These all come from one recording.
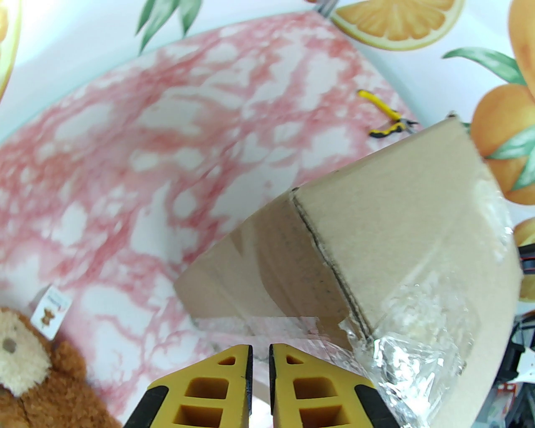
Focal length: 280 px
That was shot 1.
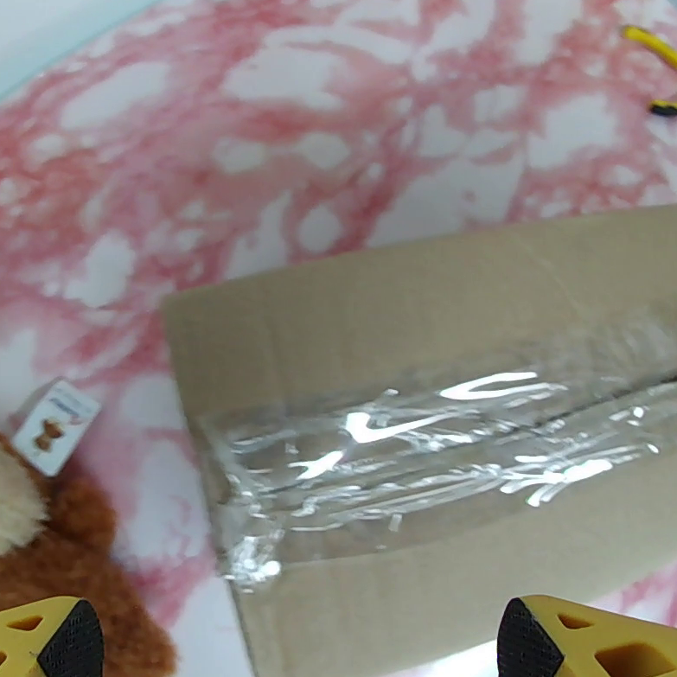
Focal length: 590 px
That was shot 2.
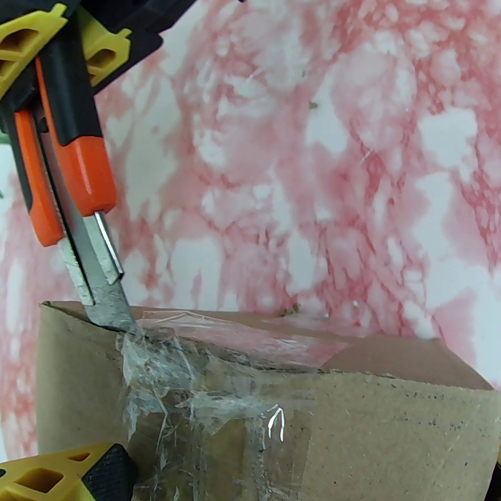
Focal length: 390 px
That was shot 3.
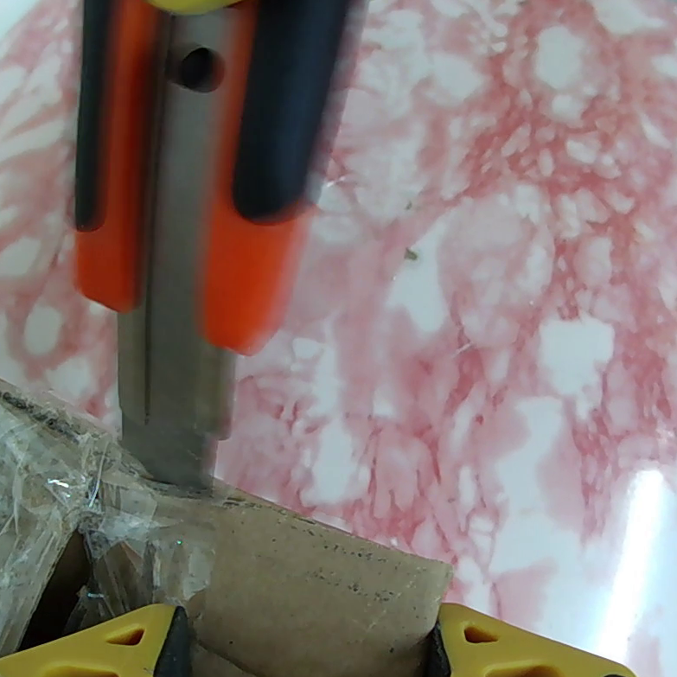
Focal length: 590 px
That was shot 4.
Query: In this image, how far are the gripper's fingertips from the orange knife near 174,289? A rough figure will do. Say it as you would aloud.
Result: Six centimetres
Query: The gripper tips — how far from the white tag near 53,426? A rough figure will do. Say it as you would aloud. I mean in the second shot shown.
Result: Twenty-six centimetres
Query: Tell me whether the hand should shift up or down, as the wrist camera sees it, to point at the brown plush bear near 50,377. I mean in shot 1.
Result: Down
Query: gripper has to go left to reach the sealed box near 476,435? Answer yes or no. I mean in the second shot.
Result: No
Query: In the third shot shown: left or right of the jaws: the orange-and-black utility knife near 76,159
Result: Left
